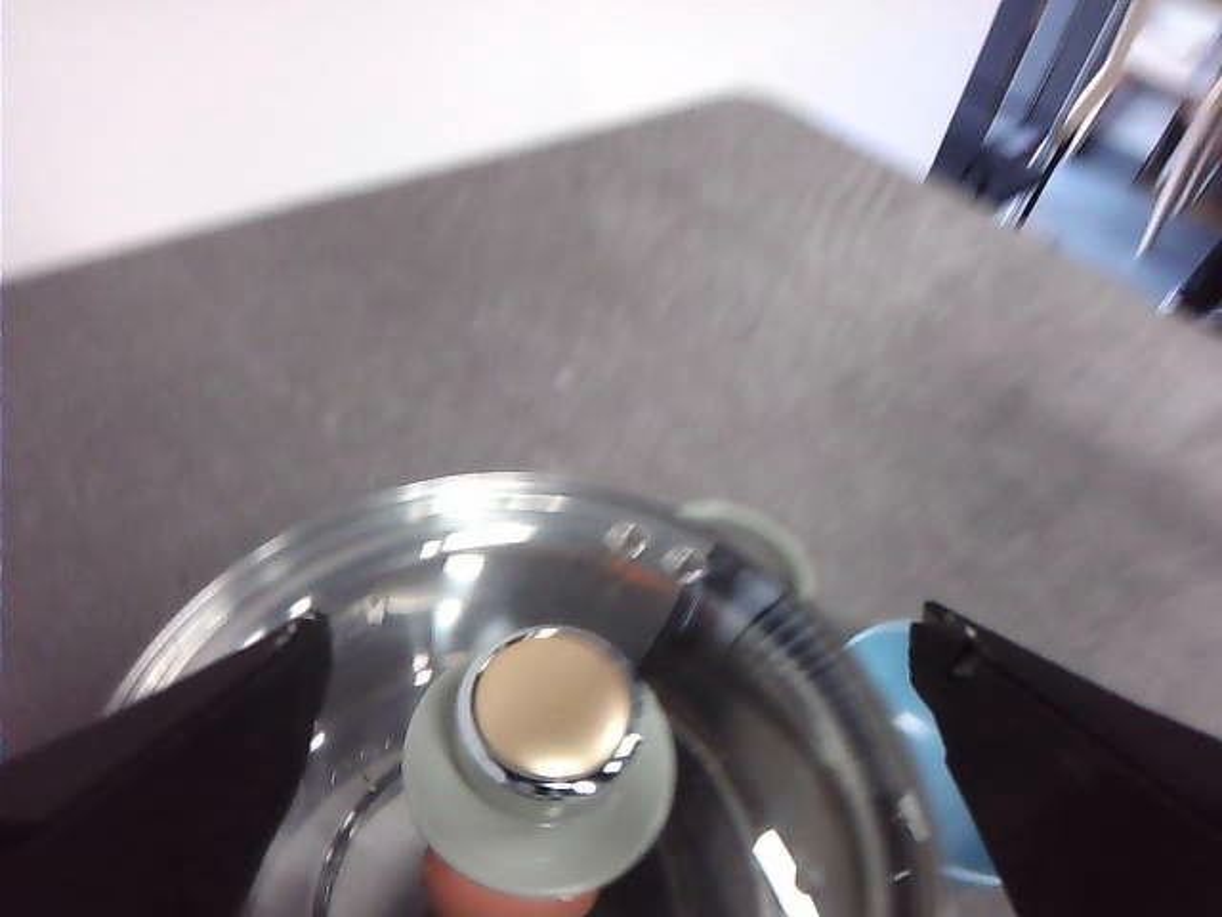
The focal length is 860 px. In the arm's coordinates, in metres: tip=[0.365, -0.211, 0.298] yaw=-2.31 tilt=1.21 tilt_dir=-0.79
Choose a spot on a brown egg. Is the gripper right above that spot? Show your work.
Brown egg: pixel (447, 883)
Going straight down, the gripper lands: below the picture
Error right in the picture ≈ -0.029 m
Error up in the picture ≈ 0.017 m
Picture right, in the arm's axes = (cos(yaw), sin(yaw)) = (cos(-2.31), sin(-2.31)) = (-0.674, -0.739)
Picture up, in the arm's axes = (-sin(yaw), cos(yaw)) = (0.739, -0.674)
Move = error right × picture right + error up × picture up = -0.029 × (-0.674, -0.739) + 0.017 × (0.739, -0.674) = (0.032, 0.010) m
New position = tip + move = (0.365, -0.211) + (0.032, 0.010) = (0.397, -0.201) m
Length of the move = √(0.032² + 0.010²) = 0.034 m
Lined up (within 0.02 m)? 0.034 ≥ 0.02, so no
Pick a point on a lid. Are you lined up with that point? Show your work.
Lid: pixel (795, 812)
Going straight down, the gripper lands: below the picture
Error right in the picture ≈ 0.086 m
Error up in the picture ≈ 0.068 m
Picture right, in the arm's axes = (cos(yaw), sin(yaw)) = (cos(-2.31), sin(-2.31)) = (-0.674, -0.739)
Picture up, in the arm's axes = (-sin(yaw), cos(yaw)) = (0.739, -0.674)
Move = error right × picture right + error up × picture up = 0.086 × (-0.674, -0.739) + 0.068 × (0.739, -0.674) = (-0.008, -0.109) m
New position = tip + move = (0.365, -0.211) + (-0.008, -0.109) = (0.357, -0.320) m
Length of the move = √((-0.008)² + (-0.109)²) = 0.109 m
Lined up (within 0.02 m)? 0.109 ≥ 0.02, so no
